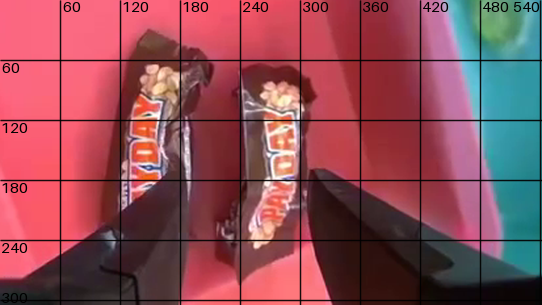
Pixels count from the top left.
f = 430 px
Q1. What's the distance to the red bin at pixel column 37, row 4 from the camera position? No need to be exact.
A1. 167 millimetres

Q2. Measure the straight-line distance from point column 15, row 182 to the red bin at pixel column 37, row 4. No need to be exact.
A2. 76 millimetres

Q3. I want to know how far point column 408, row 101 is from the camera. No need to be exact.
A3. 190 millimetres

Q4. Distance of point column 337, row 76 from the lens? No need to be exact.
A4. 221 millimetres

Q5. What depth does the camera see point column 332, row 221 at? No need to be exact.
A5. 96 millimetres

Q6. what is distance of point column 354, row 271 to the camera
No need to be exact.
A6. 87 millimetres

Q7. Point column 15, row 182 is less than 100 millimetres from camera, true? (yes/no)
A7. no

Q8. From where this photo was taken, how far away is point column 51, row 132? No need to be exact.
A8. 174 millimetres

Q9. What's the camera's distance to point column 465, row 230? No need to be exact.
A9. 188 millimetres

